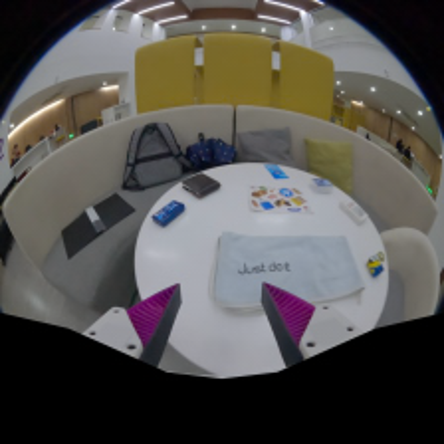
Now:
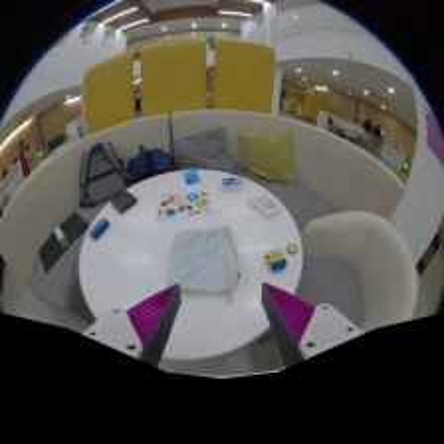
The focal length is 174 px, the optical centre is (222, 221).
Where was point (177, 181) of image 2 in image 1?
[261, 173]
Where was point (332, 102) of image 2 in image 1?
[367, 118]
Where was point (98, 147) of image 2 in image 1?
[152, 126]
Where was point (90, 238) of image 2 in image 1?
[154, 223]
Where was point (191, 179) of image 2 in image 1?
[276, 173]
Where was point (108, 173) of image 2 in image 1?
[161, 156]
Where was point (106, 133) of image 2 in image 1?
[161, 114]
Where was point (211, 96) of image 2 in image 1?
[274, 95]
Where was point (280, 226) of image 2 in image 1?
[369, 234]
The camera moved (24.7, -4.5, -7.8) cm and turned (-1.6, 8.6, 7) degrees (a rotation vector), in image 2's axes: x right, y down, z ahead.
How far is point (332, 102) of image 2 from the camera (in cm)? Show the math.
Same point in image 1: (367, 118)
Lens distortion: too large to triangulate
Depth ≈ 565.4 cm
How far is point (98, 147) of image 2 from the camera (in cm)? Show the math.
Same point in image 1: (152, 126)
Lens distortion: too large to triangulate
Depth ≈ 98.2 cm
